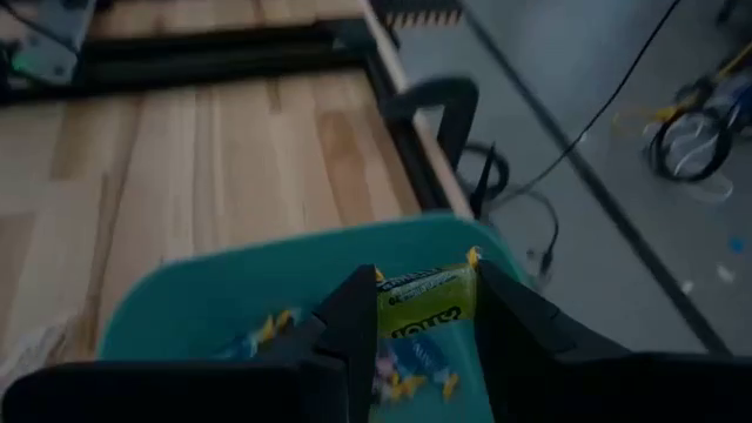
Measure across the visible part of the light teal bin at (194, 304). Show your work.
Physical size ≈ 19.8 cm
Edge pixels: (107, 328), (499, 240)
Size in the image = √((499 - 107)² + (328 - 240)²) = 402 px
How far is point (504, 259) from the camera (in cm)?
20.9
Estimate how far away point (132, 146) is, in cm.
34.0
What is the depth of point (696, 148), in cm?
154.1
